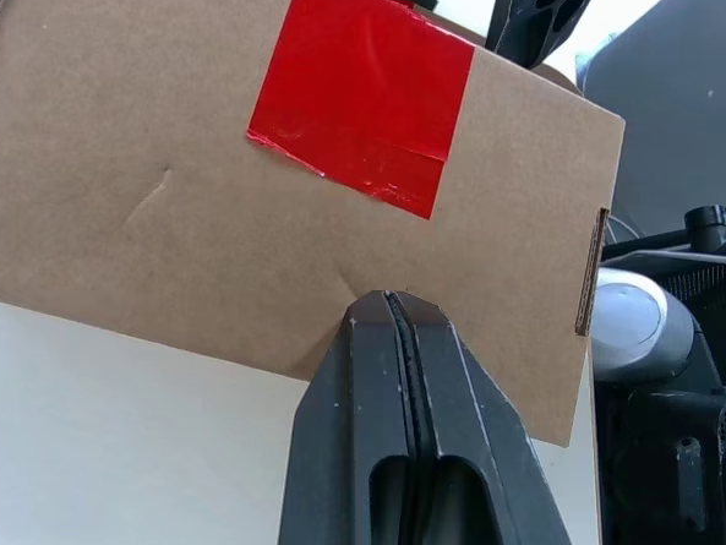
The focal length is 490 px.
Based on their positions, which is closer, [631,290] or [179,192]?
[179,192]

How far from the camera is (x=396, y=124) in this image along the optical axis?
106 millimetres

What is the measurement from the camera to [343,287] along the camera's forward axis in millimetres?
100

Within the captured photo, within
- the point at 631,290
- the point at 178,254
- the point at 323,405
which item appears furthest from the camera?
the point at 631,290

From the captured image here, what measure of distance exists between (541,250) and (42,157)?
0.11m

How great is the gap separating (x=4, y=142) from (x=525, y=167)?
0.353ft

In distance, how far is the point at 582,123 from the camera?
4.70 inches

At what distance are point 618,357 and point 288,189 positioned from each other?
296 millimetres

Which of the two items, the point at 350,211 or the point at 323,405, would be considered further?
the point at 350,211

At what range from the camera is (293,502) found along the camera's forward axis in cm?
5.5

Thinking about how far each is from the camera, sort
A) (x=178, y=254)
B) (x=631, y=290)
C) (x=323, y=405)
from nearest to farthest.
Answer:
(x=323, y=405) < (x=178, y=254) < (x=631, y=290)

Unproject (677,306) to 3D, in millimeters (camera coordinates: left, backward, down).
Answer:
(-212, -328, 23)

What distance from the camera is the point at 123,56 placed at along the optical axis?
93 mm

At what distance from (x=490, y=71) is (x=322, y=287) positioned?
64 millimetres

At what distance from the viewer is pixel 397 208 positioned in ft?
0.34

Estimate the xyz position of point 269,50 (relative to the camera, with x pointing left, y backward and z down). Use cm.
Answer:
(1.9, -10.0, -4.6)

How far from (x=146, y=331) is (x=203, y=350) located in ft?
0.04

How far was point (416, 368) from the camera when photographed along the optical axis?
0.223 ft

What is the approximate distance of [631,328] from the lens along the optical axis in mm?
322

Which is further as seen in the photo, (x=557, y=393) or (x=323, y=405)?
(x=557, y=393)

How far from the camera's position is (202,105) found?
0.316ft

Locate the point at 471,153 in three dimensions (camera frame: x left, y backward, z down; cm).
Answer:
(-2.5, -11.0, -2.7)

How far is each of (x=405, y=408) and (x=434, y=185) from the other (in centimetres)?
5.9
